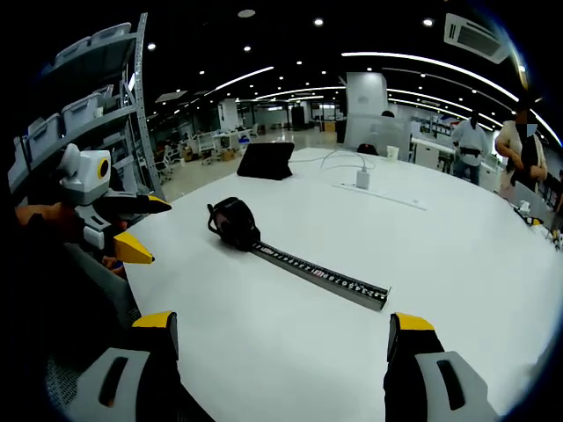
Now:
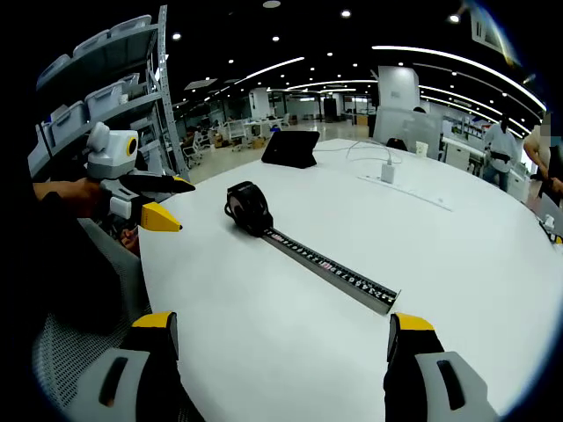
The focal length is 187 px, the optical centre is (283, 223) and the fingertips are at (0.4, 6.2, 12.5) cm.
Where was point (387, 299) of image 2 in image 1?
[380, 296]
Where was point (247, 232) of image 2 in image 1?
[235, 247]
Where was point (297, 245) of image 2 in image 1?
[288, 257]
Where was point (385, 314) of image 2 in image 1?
[379, 310]
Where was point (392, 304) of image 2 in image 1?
[385, 301]
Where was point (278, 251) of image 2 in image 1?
[269, 263]
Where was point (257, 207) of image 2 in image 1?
[245, 222]
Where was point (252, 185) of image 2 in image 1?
[238, 201]
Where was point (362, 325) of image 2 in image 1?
[358, 324]
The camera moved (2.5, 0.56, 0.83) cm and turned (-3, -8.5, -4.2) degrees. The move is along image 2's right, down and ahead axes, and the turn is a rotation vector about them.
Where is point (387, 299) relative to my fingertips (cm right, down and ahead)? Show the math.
In image 1: (380, 296)
Lens distortion: too large to triangulate
Depth ≈ 17.6 cm
Right of the camera ≈ 11.9 cm
Down from the camera ≈ 8.6 cm
From the fingertips = (right, down, depth) − fingertips = (11.9, 8.6, 17.6) − (0.4, 6.2, 12.5) = (11.5, 2.4, 5.1) cm
Between the fingers? no
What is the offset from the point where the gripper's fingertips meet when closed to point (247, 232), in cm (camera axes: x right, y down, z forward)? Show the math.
In image 1: (235, 247)
Lens distortion: too large to triangulate
Depth ≈ 33.5 cm
Right of the camera = (x − centre x) × depth / focal length = (247 − 283) × 33.5 / 187 = -6.4 cm
Down from the camera = (y − centre y) × depth / focal length = (232 − 223) × 33.5 / 187 = 1.6 cm
From the fingertips = (right, down, depth) − fingertips = (-6.4, 1.6, 33.5) − (0.4, 6.2, 12.5) = (-6.8, -4.6, 21.0) cm
Between the fingers? no
